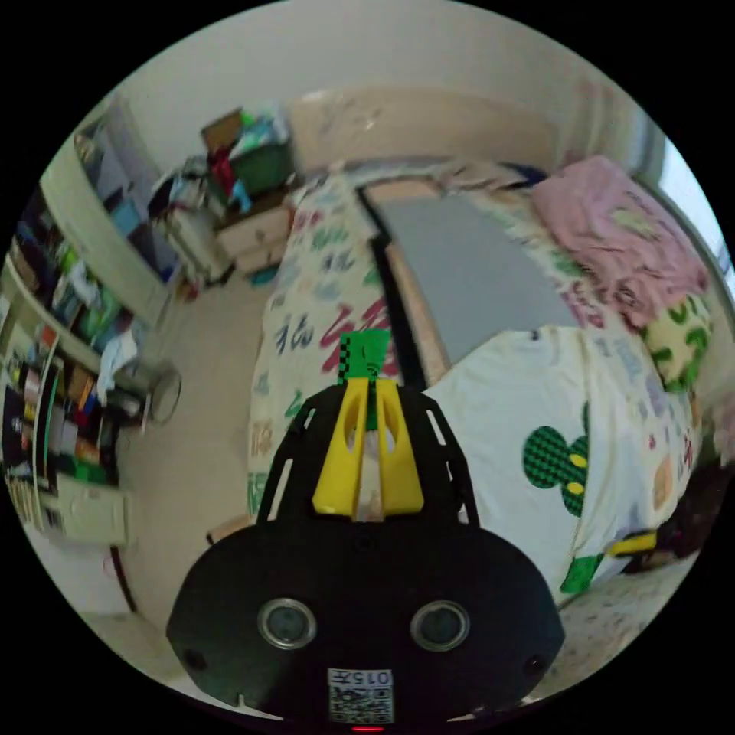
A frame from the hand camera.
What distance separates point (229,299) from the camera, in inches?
70.8 in
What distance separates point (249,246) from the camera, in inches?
57.2 in
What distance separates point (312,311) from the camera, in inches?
27.0 in
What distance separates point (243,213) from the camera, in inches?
49.0 in
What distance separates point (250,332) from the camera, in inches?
62.1 in
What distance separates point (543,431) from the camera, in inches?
16.6 in
